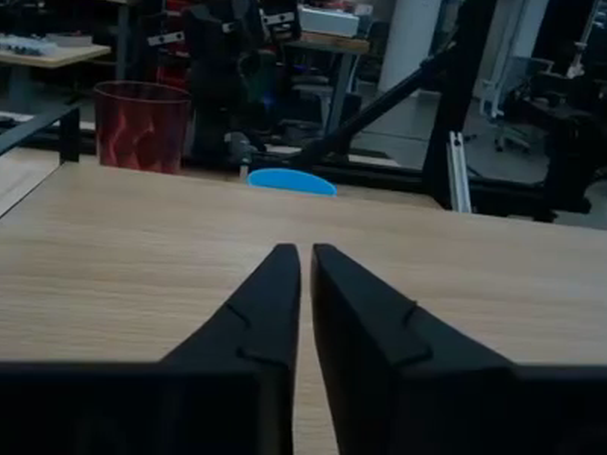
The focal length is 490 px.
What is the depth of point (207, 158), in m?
0.76
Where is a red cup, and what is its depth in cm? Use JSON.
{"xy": [140, 108], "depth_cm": 43.1}
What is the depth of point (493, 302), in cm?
21.3
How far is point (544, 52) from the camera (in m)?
3.89
